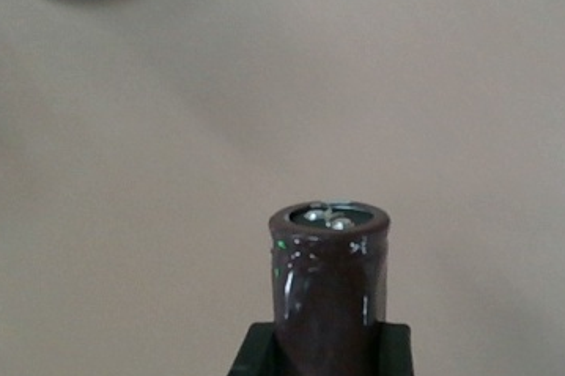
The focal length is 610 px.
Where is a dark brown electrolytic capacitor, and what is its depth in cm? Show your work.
Position in the image: (329, 318)
Edge pixels: (274, 335), (380, 335)
Span in pixels = 380 − 274 = 106 px
Real span ≈ 2.6 cm
Depth = focal length × real span ÷ span in pixels = 610 × 2.6 ÷ 106 = 15.0 cm
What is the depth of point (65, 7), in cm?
33.9
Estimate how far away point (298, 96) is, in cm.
32.8
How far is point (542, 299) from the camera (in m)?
0.325
